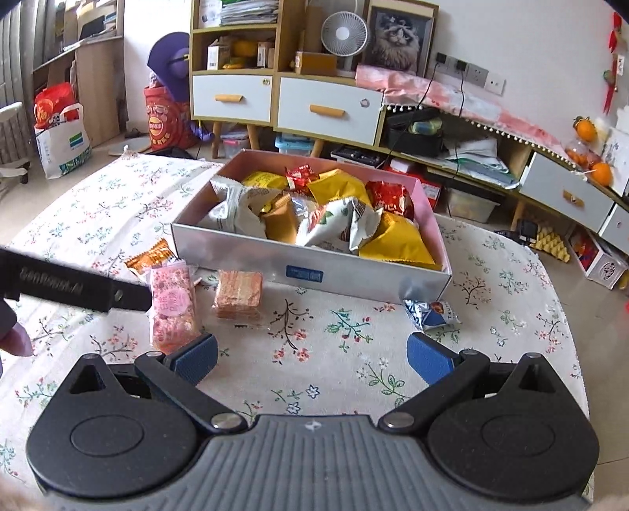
Give an estimate of the distance between pixel (423, 173) and pixel (108, 236). I need it in centimetres. Tell me briefly.
Somewhere around 96.5 centimetres.
Estimate the distance from the camera to pixel (108, 236). I need it in centimetres. Answer in a sentence.
I'd estimate 28.5 centimetres.
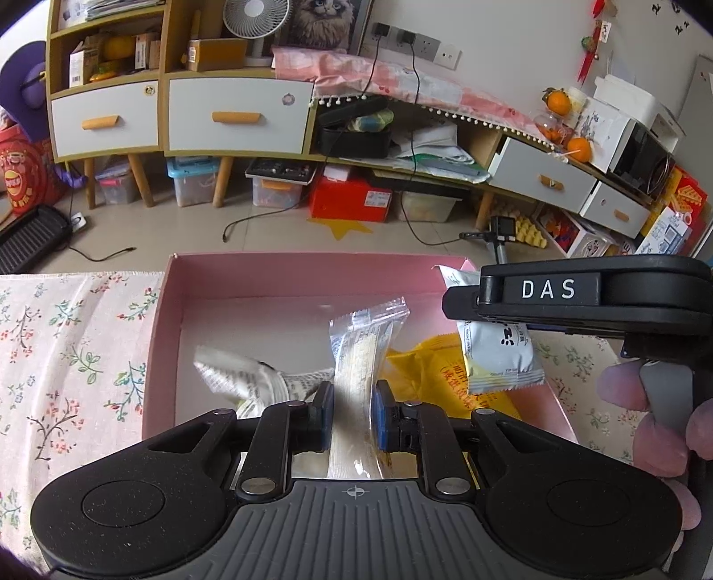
Give an estimate of the distance between pixel (516, 197) and pixel (304, 353). I need it in centimetres. Tell me briefly.
Somewhere around 99.6 centimetres.
Estimate the distance from the camera to pixel (127, 218). I need it in centimetres. Answer in a sentence.
I'd estimate 76.0 centimetres.
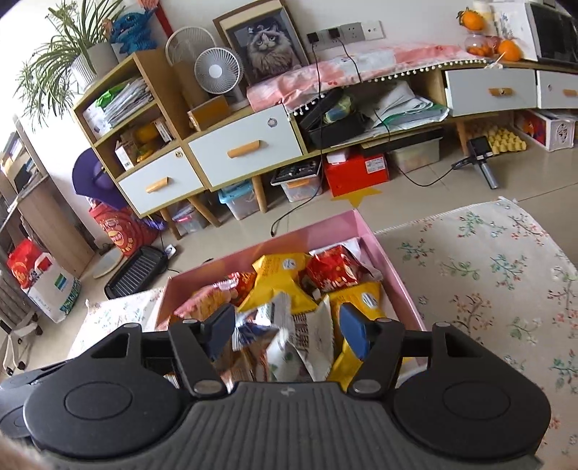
Give an estimate of the distance between pixel (258, 63) and pixel (377, 342). I need it in centimetres. Tell me briefly.
Somewhere around 107.9 centimetres.
Estimate the distance from the camera to pixel (377, 342). I need it in centimetres. Answer in a sentence.
I'd estimate 7.7 centimetres.
